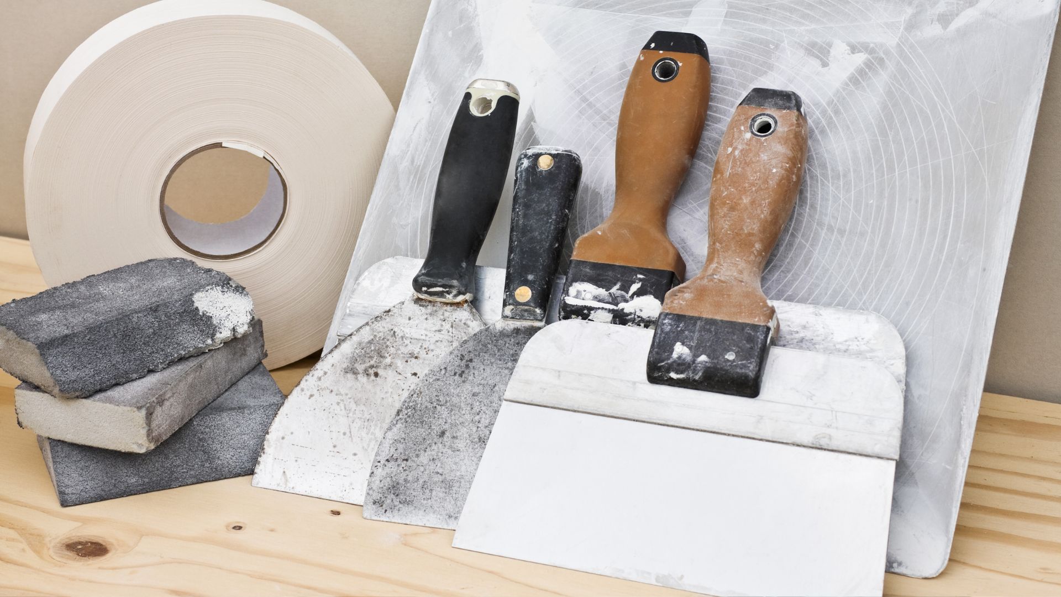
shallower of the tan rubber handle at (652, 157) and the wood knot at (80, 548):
the wood knot
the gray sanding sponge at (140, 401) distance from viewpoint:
590 millimetres
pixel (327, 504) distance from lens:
611 millimetres
